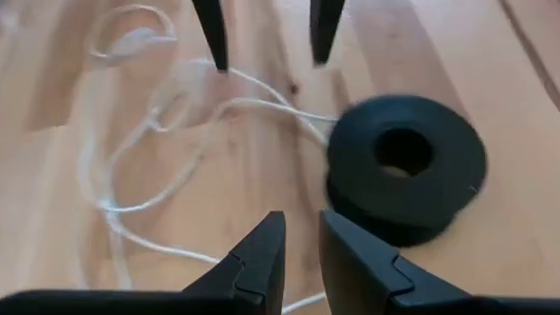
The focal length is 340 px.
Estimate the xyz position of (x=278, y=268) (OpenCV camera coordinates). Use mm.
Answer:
(0, 25, 75)

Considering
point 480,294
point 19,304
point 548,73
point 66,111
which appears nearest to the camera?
point 19,304

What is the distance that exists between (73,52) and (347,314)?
1.094 feet

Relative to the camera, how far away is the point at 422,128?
0.16 meters

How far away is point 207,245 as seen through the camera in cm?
20.0

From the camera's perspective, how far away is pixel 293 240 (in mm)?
197

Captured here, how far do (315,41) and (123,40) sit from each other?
0.714 ft

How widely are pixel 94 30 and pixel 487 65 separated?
1.078 feet

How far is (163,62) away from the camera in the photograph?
0.905 ft

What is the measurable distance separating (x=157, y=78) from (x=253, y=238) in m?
0.22

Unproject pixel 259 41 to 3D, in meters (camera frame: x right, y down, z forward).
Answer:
(-0.017, -0.091, 0.272)

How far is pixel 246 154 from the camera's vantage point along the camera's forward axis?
22.3 cm

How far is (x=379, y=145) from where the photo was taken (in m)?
0.17

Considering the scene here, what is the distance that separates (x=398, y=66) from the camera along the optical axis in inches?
9.38

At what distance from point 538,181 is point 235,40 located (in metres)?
0.23

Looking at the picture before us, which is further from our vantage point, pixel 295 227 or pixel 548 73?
pixel 548 73

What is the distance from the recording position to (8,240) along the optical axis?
212 mm

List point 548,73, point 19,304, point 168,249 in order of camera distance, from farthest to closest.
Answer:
point 548,73 → point 168,249 → point 19,304

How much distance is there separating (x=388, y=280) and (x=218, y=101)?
0.20 m

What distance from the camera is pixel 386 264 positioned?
67mm

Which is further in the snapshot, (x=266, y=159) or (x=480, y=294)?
(x=266, y=159)

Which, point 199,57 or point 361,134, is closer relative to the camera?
point 361,134

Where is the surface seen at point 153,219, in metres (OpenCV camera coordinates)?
(-0.082, 0.040, 0.212)
